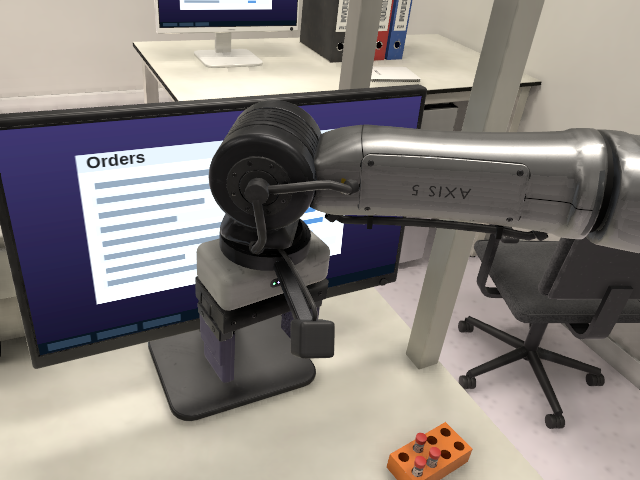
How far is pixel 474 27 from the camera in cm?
269.2

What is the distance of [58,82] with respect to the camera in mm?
3813

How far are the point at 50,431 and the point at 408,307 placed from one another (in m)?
1.89

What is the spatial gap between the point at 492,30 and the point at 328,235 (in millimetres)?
341

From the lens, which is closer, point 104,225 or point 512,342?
point 104,225

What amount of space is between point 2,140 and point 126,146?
0.12m

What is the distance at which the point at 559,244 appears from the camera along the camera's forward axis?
1635 millimetres

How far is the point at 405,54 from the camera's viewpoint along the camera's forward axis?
2532 mm

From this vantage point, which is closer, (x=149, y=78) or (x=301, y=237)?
(x=301, y=237)

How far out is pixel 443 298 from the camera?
86.2cm

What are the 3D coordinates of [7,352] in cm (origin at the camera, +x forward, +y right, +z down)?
(88.1, -47.3, 17.0)

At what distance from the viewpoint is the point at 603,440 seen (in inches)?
79.04

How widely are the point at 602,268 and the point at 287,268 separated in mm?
1490

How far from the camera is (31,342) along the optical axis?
697mm

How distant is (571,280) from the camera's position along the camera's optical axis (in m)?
1.67

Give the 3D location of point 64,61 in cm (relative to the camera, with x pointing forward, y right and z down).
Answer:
(376.2, -165.1, -115.4)

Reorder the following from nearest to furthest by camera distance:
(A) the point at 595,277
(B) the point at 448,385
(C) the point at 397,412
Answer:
(C) the point at 397,412 < (B) the point at 448,385 < (A) the point at 595,277

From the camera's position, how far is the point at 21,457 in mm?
738

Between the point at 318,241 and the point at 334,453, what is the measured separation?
43.8 cm

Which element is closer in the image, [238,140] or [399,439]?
[238,140]

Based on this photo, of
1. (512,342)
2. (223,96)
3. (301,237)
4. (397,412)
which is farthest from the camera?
(512,342)

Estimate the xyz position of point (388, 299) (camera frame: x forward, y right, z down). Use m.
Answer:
(2.541, 0.299, 0.260)

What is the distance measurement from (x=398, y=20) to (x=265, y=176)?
217.8 cm
